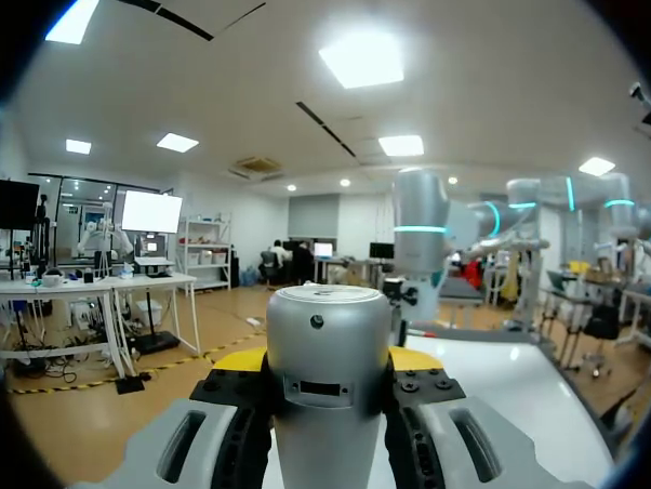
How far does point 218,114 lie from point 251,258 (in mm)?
3667

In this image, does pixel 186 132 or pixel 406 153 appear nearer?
pixel 186 132

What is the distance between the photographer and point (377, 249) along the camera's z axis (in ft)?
15.290

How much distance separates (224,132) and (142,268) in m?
2.210

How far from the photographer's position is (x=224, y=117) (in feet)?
7.918

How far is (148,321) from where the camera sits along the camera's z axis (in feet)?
6.621

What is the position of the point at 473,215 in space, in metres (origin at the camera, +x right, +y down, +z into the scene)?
(0.295, -0.059, 0.390)

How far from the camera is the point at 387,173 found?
13.756ft

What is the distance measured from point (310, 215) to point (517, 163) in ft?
15.538

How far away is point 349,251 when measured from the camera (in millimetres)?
5220

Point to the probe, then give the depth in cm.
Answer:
(329,406), 6.8 cm

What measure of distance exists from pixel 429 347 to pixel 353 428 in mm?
647

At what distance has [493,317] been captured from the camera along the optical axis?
2813 mm

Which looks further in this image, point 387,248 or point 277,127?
point 387,248

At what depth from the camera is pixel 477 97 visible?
1.625 meters

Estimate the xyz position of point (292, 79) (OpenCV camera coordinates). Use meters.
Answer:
(-0.336, -1.628, 1.817)

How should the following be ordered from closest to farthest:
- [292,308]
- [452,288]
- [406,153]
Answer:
[292,308] → [452,288] → [406,153]

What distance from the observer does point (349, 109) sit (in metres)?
2.333
